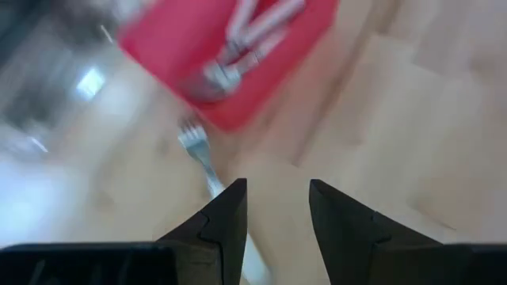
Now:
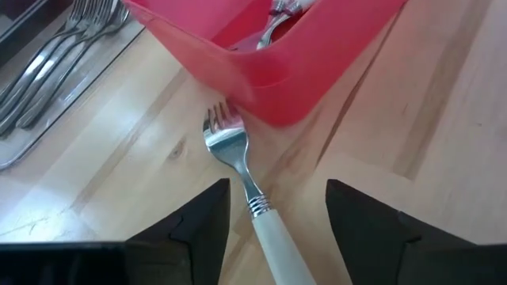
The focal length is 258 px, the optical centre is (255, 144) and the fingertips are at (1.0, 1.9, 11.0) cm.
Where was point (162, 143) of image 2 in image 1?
[150, 139]
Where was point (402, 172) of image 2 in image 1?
[293, 162]
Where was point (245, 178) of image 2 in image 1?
[207, 168]
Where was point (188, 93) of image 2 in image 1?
[165, 102]
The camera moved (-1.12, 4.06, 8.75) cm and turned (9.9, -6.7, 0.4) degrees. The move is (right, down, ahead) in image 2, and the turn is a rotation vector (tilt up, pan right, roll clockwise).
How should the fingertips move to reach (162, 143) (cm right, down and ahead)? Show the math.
Match in image 1: (150, 139)
Lens distortion: small
Corrected for the turn = (150, 139) rotated by (-9.9, 6.7, -0.4) degrees = (183, 184)
Shift in y = 184 - 143 = 41 px
Pixels from centre = 184 - 144 = 40 px
Depth = (focal length · move down - pixels from centre · move ahead) / shift = (258 · 4.06 - 40 · 8.75) / 41 = (1047.48 - 350) / 41 = 697.48 / 41 = 17.0 cm
Right of the camera = (x - centre x) · depth / focal length = (162 - 255) · 17.0 / 258 = -6.1 cm
Down from the camera = (y - centre y) · depth / focal length = (143 - 144) · 17.0 / 258 = -0.1 cm
From the fingertips = (right, down, depth) - fingertips = (-6.1, -0.1, 17.0) - (1.0, 1.9, 11.0) = (-7.1, -2.0, 6.0) cm
Between the fingers? no
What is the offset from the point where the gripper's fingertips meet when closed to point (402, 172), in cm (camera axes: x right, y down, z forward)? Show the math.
Match in image 1: (293, 162)
Lens distortion: small
Corrected for the turn = (293, 162) rotated by (-9.9, 6.7, -0.4) degrees = (326, 209)
Shift in x = 326 - 402 = -76 px
Pixels from centre = 326 - 255 = 71 px
Depth = (focal length · move right - pixels from centre · move ahead) / shift = (258 · (-1.12) - 71 · 8.75) / (-76) = (-288.96 - 621.25) / (-76) = -910.21 / (-76) = 12.0 cm
Right of the camera = (x - centre x) · depth / focal length = (402 - 255) · 12.0 / 258 = 6.8 cm
Down from the camera = (y - centre y) · depth / focal length = (172 - 144) · 12.0 / 258 = 1.3 cm
From the fingertips = (right, down, depth) - fingertips = (6.8, 1.3, 12.0) - (1.0, 1.9, 11.0) = (5.8, -0.6, 1.0) cm
Between the fingers? no
